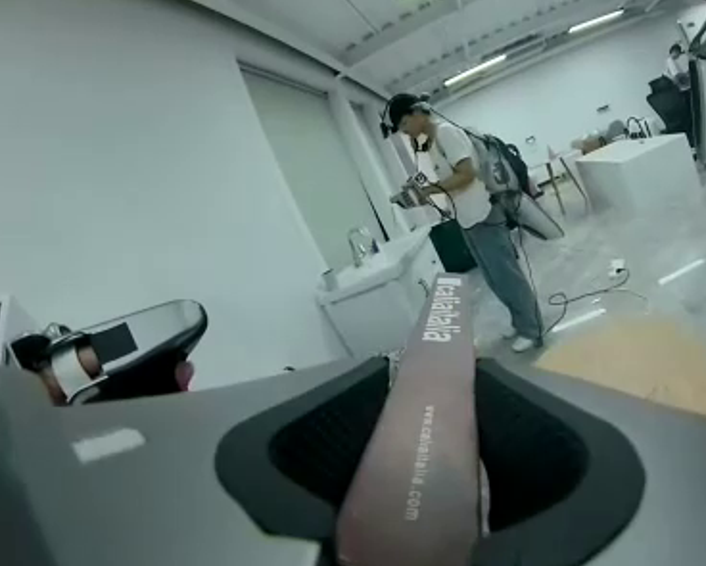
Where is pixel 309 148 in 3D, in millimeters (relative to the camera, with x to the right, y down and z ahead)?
(-413, -1126, 2381)

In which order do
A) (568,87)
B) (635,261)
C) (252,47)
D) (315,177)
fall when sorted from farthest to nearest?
(568,87) > (315,177) > (252,47) > (635,261)

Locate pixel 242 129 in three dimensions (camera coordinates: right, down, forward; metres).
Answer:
(-0.662, -0.821, 1.518)

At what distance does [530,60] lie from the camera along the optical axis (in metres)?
2.979

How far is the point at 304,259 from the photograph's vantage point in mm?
1675

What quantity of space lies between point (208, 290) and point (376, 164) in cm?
248.0

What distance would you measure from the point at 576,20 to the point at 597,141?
1.922 m

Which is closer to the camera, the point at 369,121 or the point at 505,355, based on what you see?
the point at 505,355

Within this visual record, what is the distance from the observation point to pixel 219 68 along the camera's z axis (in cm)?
142.6

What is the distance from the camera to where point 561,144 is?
129.70 inches

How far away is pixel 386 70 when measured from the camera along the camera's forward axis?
3.309 meters

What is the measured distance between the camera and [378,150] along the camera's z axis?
3.672 m

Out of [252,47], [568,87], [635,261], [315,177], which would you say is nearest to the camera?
[635,261]

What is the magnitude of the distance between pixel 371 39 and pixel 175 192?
104.75 inches

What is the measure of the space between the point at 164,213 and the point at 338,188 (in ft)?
5.742

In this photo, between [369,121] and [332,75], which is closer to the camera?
[332,75]

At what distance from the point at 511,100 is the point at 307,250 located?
3.995 metres

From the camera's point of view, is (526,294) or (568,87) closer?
(526,294)

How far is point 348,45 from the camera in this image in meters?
2.448

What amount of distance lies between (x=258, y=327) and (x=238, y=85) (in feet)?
4.594

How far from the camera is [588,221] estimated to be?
2.254 m

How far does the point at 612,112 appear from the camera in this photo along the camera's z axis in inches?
106.05

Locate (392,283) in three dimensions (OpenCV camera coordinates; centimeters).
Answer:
(19.0, 0.3, 144.6)
